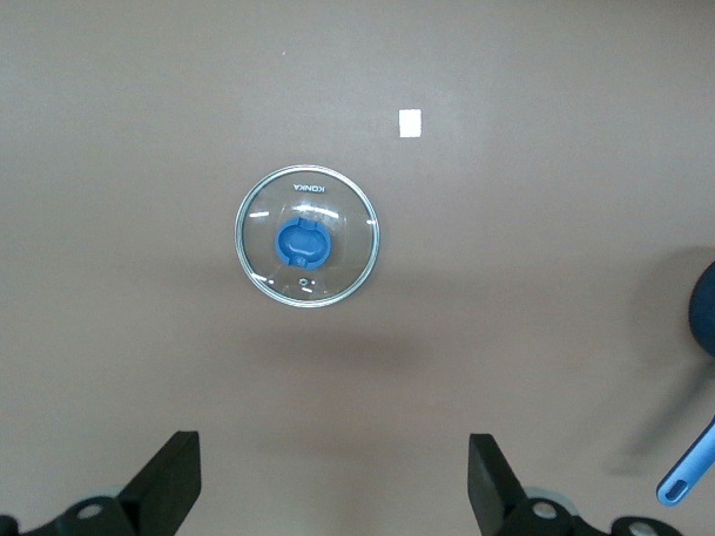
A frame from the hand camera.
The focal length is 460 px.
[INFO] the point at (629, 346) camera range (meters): 0.575
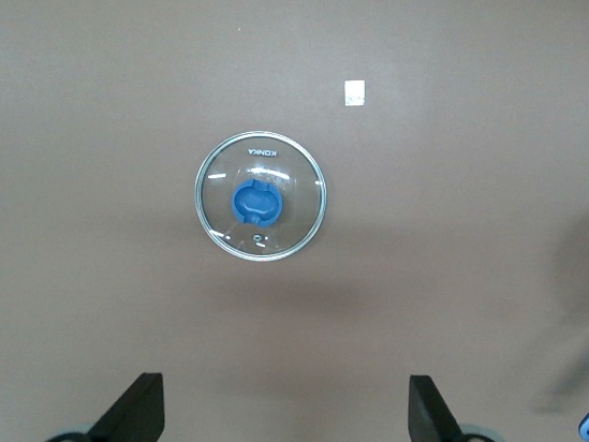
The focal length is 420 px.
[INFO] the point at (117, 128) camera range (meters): 0.545
